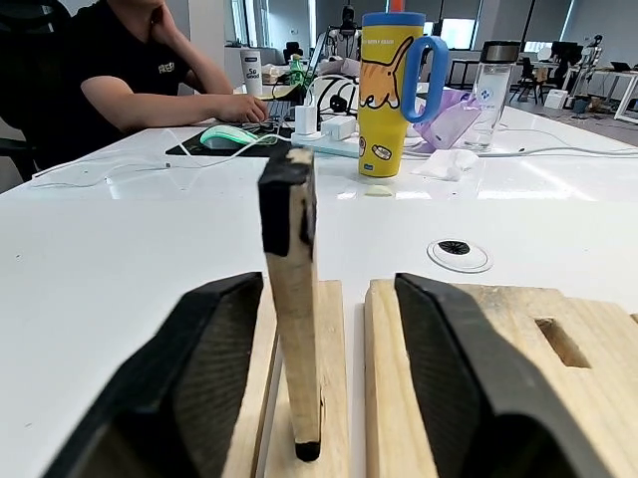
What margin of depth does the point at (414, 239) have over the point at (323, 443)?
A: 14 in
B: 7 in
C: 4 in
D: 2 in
B: 7 in
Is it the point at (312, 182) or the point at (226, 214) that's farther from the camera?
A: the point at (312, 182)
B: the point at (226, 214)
B: the point at (226, 214)
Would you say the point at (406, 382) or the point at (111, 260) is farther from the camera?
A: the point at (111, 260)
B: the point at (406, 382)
A: the point at (111, 260)
